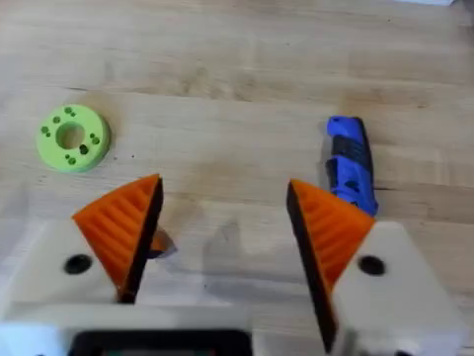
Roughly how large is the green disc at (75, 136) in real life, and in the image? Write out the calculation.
True span ≈ 8.8 cm
Edge pixels: (47, 164), (97, 115)
Span in the image = √((97 - 47)² + (164 - 115)²) = 70 px
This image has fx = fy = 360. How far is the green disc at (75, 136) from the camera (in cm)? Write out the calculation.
Distance = focal length · true span / span in the image = 360 · 8.8 / 70 = 45.3 cm
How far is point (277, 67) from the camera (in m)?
0.500
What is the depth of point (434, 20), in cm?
51.0
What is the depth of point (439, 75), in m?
0.490
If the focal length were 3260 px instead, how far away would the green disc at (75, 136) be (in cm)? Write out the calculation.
Distance = focal length · true span / span in the image = 3260 · 8.8 / 70 = 409.8 cm
